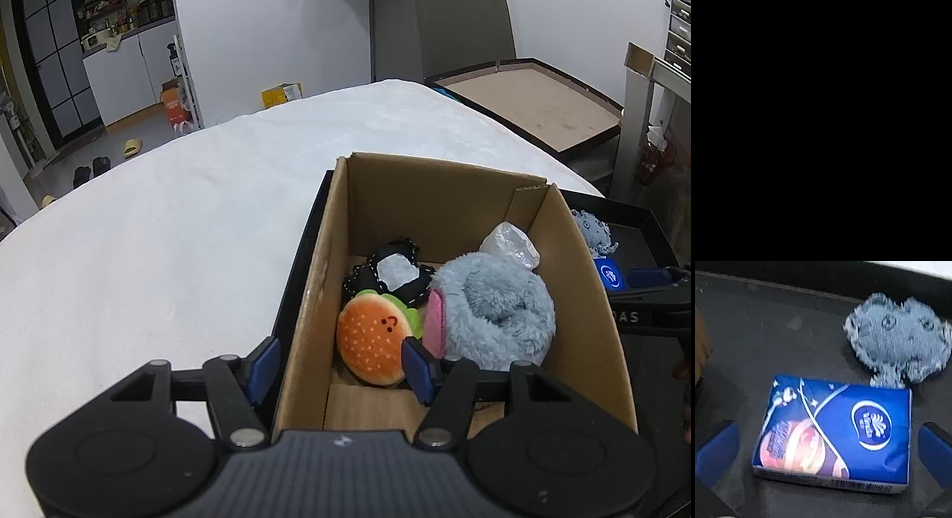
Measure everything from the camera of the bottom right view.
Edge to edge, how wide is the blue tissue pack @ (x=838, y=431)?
7.0 cm
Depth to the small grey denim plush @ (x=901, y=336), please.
19.7 cm
